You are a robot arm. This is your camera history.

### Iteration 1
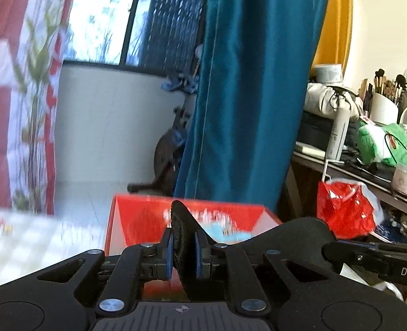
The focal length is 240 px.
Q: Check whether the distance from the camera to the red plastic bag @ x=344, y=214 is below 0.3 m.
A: no
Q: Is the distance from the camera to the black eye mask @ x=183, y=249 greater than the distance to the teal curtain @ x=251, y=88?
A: no
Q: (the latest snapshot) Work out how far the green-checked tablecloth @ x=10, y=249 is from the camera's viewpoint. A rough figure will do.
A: The camera sees the green-checked tablecloth @ x=10, y=249 at a depth of 0.33 m.

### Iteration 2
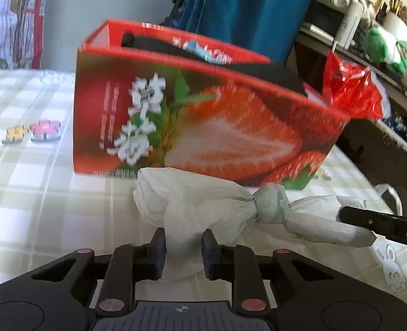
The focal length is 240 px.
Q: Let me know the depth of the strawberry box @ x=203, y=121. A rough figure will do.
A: The distance from the camera to the strawberry box @ x=203, y=121 is 0.21 m.
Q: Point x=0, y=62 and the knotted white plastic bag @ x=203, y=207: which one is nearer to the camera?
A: Comparing point x=0, y=62 with the knotted white plastic bag @ x=203, y=207, the nearer to the camera is the knotted white plastic bag @ x=203, y=207.
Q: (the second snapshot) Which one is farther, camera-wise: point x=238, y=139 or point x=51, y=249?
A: Measured from the camera, the farther of point x=238, y=139 and point x=51, y=249 is point x=238, y=139.
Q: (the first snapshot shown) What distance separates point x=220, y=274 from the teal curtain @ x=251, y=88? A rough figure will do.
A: The real-world distance between point x=220, y=274 and the teal curtain @ x=251, y=88 is approximately 0.51 m.
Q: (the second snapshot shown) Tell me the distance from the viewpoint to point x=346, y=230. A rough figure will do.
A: Point x=346, y=230 has a depth from the camera of 0.17 m.
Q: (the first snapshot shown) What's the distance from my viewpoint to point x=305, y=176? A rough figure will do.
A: From the look of it, point x=305, y=176 is 0.86 m from the camera.
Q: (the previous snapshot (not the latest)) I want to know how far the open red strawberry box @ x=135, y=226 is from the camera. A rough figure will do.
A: The open red strawberry box @ x=135, y=226 appears at a camera distance of 0.42 m.
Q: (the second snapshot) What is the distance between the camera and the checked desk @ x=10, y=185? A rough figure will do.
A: The checked desk @ x=10, y=185 is at a depth of 0.17 m.
